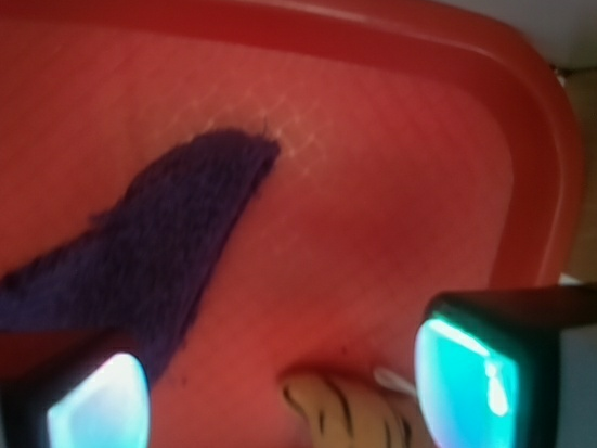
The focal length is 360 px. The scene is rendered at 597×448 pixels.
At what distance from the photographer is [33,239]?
4.45 inches

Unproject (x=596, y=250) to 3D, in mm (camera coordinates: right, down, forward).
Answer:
(101, 9, 118)

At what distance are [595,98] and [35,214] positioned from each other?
0.649 feet

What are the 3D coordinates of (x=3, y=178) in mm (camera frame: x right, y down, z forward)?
(-99, -15, 110)

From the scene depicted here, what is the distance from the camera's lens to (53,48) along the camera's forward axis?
0.11 metres

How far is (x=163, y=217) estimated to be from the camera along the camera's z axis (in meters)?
0.11

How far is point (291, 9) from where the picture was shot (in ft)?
0.33

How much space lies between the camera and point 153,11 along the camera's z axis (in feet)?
0.34

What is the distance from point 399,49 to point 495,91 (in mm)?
37

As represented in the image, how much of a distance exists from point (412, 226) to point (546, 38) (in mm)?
76

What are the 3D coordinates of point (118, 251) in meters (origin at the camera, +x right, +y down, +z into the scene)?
(-0.058, 0.009, 0.112)

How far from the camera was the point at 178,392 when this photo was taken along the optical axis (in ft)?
0.43

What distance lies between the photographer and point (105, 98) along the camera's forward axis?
0.362ft

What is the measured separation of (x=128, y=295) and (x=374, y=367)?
0.306ft

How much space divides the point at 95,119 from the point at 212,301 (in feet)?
0.24

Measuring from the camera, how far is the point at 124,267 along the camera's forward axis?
11.2 cm

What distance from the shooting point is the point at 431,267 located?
0.13m

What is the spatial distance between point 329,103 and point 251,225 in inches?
1.91
